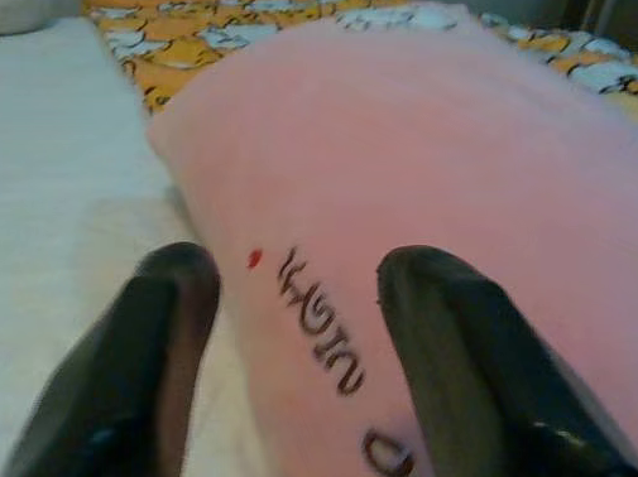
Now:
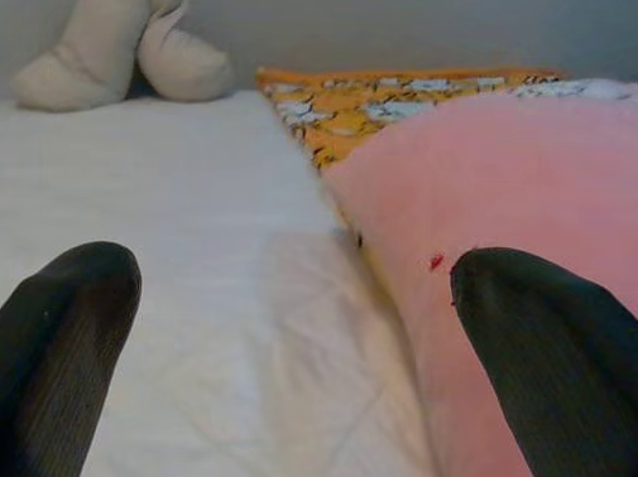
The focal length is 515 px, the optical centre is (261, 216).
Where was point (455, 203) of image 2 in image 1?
[275, 178]
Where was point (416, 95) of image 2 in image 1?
[257, 16]
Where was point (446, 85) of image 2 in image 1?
[288, 4]
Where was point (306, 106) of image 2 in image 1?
[138, 35]
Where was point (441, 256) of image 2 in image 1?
[261, 252]
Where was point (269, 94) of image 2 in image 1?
[97, 21]
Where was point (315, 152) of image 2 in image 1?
[146, 92]
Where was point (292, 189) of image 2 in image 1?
[120, 141]
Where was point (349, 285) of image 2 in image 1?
hidden
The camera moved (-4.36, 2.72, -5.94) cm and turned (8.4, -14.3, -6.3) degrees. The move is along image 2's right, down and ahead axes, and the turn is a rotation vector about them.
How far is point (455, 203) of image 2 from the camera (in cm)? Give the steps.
In image 1: (275, 178)
Lens distortion: small
Corrected for the turn = (275, 178) rotated by (-8.4, 14.3, 6.3) degrees = (407, 263)
Disparity in y = 263 - 203 = 60 px
Pixels from centre = 263 - 216 = 47 px
Depth = (focal length * move down - pixels from centre * move ahead) / disparity = (515 * 2.72 - 47 * (-5.94)) / 60 = (1400.8 - (-279.18)) / 60 = 1679.98 / 60 = 28.0 cm
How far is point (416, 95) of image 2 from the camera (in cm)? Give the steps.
In image 1: (257, 16)
Lens distortion: small
Corrected for the turn = (257, 16) rotated by (-8.4, 14.3, 6.3) degrees = (403, 102)
Disparity in x = 403 - 416 = -13 px
Pixels from centre = 403 - 261 = 142 px
Depth = (focal length * move right - pixels from centre * move ahead) / disparity = (515 * (-4.36) - 142 * (-5.94)) / (-13) = (-2245.4 - (-843.48)) / (-13) = -1401.92 / (-13) = 107.8 cm
